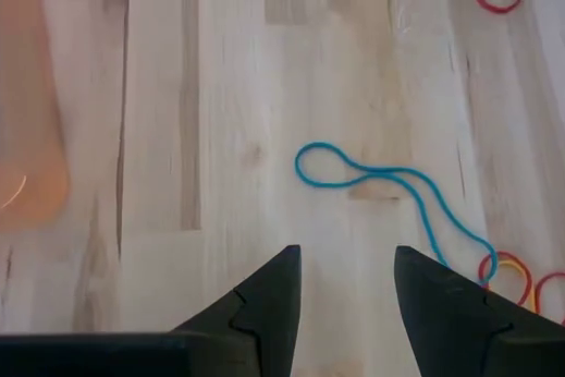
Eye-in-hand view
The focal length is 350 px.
**Question:** How far am I from the translucent orange bin located at 21,99, measured at the fingertips?
**Answer:** 6.9 inches

